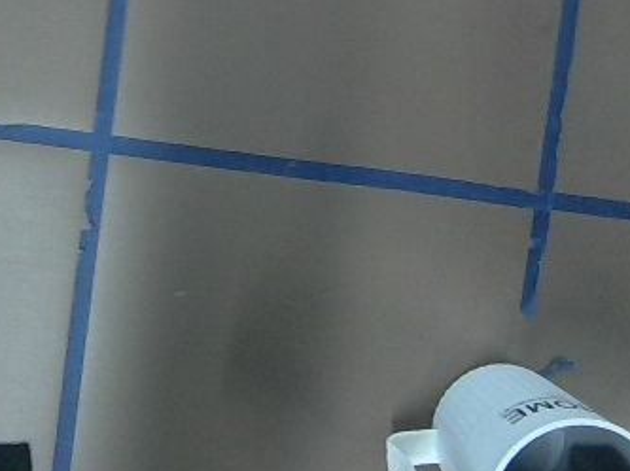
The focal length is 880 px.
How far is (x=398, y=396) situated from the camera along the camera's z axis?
1.621 ft

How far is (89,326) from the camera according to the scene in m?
0.460

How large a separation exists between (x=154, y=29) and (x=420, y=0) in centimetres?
14.2

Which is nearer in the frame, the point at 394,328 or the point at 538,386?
the point at 538,386

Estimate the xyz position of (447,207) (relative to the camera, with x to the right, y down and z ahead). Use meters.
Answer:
(0.071, -0.016, 0.484)

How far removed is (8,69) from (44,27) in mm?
28

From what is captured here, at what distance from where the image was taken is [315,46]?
0.459 m

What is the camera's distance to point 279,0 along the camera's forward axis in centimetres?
45.2

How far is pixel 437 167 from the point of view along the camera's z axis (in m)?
0.480

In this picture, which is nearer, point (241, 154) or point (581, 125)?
point (241, 154)

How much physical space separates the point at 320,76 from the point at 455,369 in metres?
0.176

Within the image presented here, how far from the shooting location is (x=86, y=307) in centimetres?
45.8

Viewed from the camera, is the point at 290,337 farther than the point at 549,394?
Yes

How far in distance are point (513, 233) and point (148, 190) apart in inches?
7.83

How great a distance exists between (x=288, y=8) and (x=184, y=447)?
24.0 cm

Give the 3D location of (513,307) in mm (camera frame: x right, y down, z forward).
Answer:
(107, 38, 498)

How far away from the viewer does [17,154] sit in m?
0.440

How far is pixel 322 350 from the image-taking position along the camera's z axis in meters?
0.483

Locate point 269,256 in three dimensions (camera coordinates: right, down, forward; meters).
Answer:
(-0.024, 0.011, 0.471)

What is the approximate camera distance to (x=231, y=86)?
0.454 m

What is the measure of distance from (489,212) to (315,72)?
0.122 m
